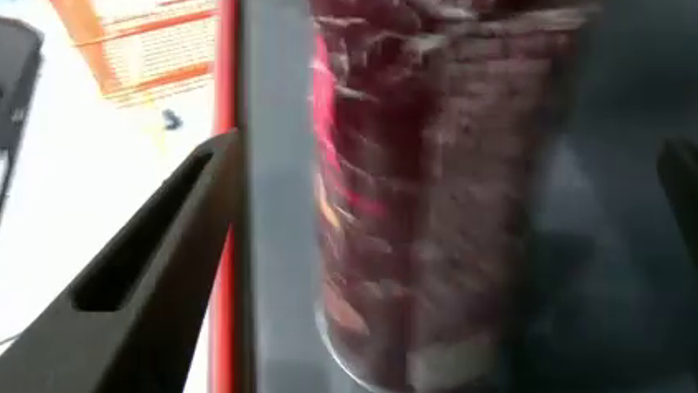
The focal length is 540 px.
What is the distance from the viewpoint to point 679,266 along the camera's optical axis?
0.20 meters

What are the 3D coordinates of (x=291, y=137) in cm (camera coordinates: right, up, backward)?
(-2.6, 2.8, -25.4)

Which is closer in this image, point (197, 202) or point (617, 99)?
point (197, 202)

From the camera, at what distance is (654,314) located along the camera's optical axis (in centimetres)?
18.7

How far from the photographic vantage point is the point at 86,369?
0.07 meters

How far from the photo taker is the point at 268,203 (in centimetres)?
23.4

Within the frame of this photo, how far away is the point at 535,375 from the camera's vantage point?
0.18m

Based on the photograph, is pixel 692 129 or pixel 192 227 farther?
pixel 692 129

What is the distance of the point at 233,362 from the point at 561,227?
0.13 meters

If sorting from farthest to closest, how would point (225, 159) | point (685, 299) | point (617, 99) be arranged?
1. point (617, 99)
2. point (685, 299)
3. point (225, 159)

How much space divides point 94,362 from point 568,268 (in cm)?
17.4

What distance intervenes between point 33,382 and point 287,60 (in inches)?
9.31

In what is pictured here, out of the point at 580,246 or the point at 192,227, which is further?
the point at 580,246

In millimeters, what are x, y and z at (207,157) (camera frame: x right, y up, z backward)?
(-28, 8, -113)

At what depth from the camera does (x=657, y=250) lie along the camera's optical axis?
0.20 meters

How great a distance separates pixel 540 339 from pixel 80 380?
0.16 meters

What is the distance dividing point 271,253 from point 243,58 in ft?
0.41

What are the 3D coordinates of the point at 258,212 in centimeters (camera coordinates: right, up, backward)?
(-3.7, -0.6, -23.2)

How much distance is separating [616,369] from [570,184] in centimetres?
7.9

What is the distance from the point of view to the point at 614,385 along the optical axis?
175 millimetres

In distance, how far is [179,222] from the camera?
0.315 ft

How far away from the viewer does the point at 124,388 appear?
77 millimetres

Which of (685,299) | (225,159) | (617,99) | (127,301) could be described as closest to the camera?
(127,301)
